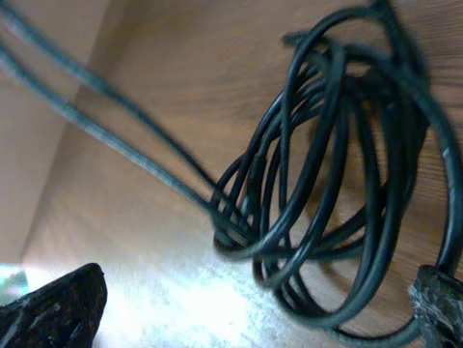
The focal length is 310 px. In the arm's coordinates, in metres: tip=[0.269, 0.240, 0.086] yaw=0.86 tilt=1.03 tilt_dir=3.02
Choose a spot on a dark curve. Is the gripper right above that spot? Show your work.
Dark curve: pixel (409, 105)
Going straight down, the gripper lands at: (387, 291)
Error right in the picture ≈ 0.033 m
Error up in the picture ≈ 0.085 m
Picture right, in the arm's axes = (cos(yaw), sin(yaw)) = (cos(0.86), sin(0.86)) = (0.652, 0.758)
Picture up, in the arm's axes = (-sin(yaw), cos(yaw)) = (-0.758, 0.652)
Move = error right × picture right + error up × picture up = 0.033 × (0.652, 0.758) + 0.085 × (-0.758, 0.652) = (-0.043, 0.080) m
New position = tip + move = (0.269, 0.240) + (-0.043, 0.080) = (0.226, 0.320) m
Length of the move = √((-0.043)² + 0.080²) = 0.091 m
Lined up (within 0.02 m)? 0.091 ≥ 0.02, so no
